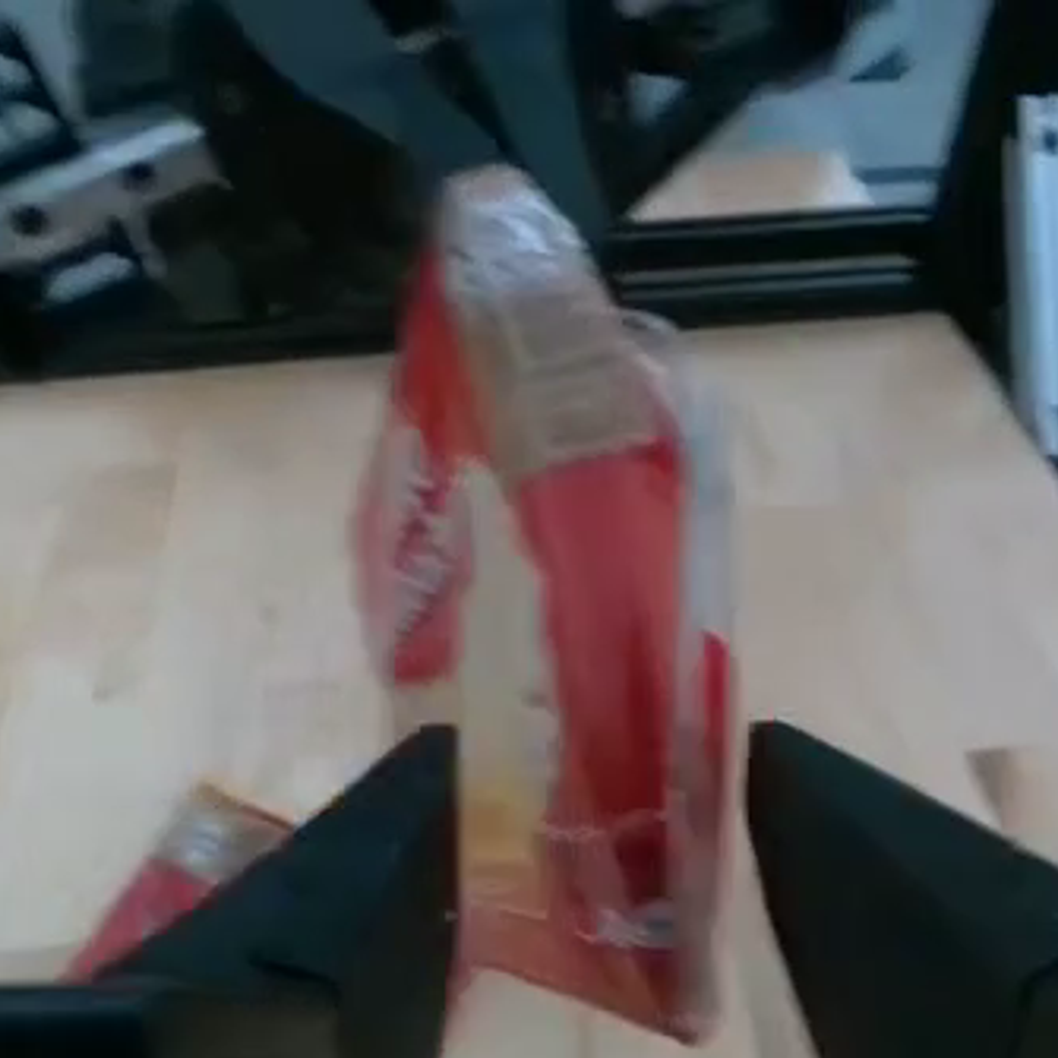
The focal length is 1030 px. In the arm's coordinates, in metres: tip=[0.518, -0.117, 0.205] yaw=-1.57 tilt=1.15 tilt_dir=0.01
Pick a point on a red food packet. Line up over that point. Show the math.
Red food packet: pixel (560, 601)
Where the gripper would land: (598, 758)
Error right in the image ≈ -0.003 m
Error up in the image ≈ 0.014 m
Image right, in the arm's axes = (cos(yaw), sin(yaw)) = (cos(-1.57), sin(-1.57)) = (0.001, -1.000)
Image up, in the arm's axes = (-sin(yaw), cos(yaw)) = (1.000, 0.001)
Move = error right × image right + error up × image up = -0.003 × (0.001, -1.000) + 0.014 × (1.000, 0.001) = (0.014, 0.003) m
Goal = tip + move = (0.518, -0.117) + (0.014, 0.003) = (0.532, -0.114) m
Distance to move = √(0.014² + 0.003²) = 0.014 m
Lined up before the move (within 0.02 m)? 0.014 < 0.02, so yes
